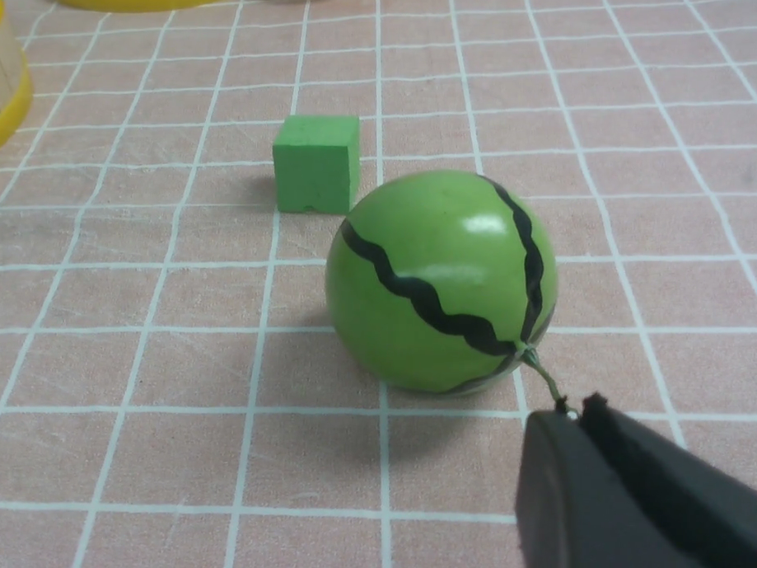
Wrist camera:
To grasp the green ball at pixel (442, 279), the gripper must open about 0.075 metres.
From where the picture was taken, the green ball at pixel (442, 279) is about 0.227 metres away.
